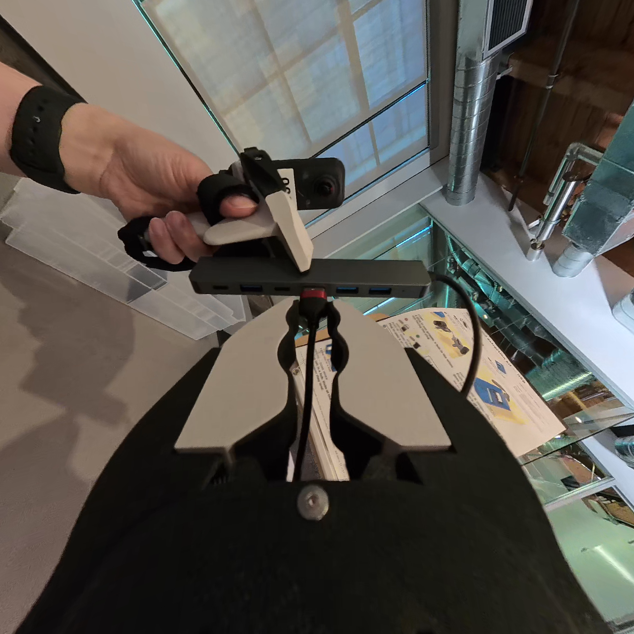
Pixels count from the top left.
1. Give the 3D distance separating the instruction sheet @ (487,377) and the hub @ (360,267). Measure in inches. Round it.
17 in
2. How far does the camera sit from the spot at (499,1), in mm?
1654 mm
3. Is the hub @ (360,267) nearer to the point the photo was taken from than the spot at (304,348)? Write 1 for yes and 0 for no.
1
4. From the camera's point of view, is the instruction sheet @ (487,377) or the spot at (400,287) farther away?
the instruction sheet @ (487,377)
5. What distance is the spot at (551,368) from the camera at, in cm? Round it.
348 cm
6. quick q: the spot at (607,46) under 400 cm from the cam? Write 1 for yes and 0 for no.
1
